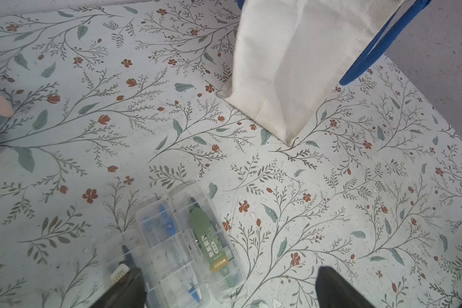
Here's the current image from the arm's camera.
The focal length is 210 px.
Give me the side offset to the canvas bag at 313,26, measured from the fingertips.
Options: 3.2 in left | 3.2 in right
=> 3.2 in right
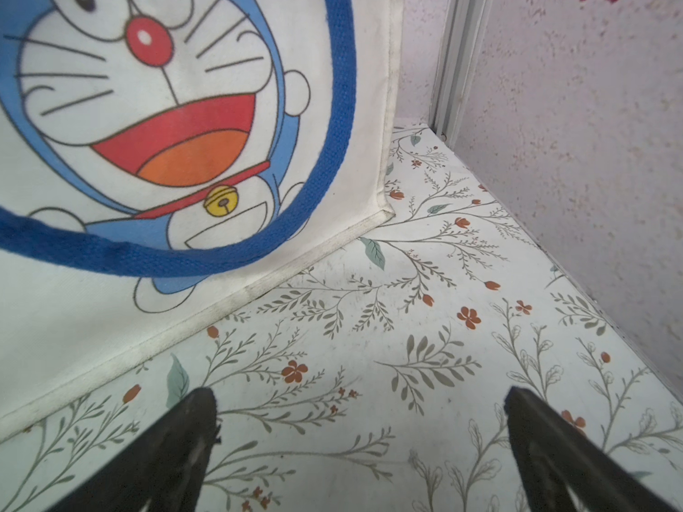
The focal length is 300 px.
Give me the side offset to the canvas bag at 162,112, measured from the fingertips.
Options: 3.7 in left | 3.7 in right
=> 3.7 in left
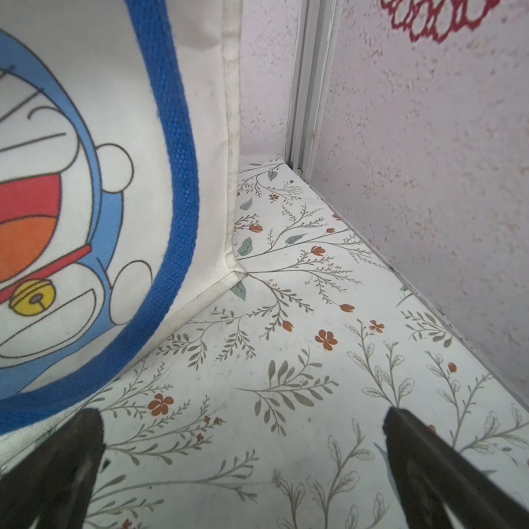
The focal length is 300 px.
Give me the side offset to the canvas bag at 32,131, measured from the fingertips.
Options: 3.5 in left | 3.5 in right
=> 3.5 in left
